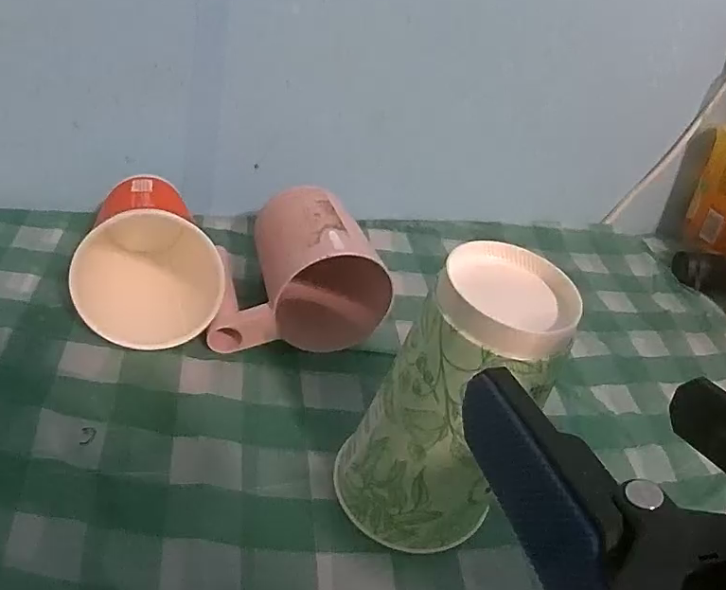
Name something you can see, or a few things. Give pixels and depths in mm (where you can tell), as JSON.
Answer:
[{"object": "green patterned paper cup", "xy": [450, 405], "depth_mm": 222}, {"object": "pink plastic mug", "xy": [317, 273]}, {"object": "green checked tablecloth", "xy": [185, 472], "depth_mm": 270}, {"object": "orange paper cup", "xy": [143, 267], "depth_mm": 346}]

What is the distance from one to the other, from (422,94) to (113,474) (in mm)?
357

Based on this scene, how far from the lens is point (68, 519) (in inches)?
8.97

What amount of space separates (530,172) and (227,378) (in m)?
0.35

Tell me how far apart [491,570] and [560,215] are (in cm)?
39.5

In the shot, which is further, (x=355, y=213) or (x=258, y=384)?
(x=355, y=213)

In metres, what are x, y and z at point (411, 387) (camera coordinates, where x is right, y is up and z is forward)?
(0.020, -0.037, 0.233)

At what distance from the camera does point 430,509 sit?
24.8 cm

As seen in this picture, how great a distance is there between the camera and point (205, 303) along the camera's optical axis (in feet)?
1.10

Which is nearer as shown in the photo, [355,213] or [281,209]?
[281,209]

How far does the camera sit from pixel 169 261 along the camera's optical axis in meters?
0.35

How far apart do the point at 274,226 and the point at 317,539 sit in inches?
7.76

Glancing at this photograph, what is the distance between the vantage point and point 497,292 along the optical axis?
0.719 ft

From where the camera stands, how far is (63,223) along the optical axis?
405mm

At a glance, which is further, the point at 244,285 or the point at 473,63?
the point at 473,63

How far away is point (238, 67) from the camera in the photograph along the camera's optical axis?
1.292 ft

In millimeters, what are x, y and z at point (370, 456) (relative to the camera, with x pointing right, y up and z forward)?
(6, -73, 258)

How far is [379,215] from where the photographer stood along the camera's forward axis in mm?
511
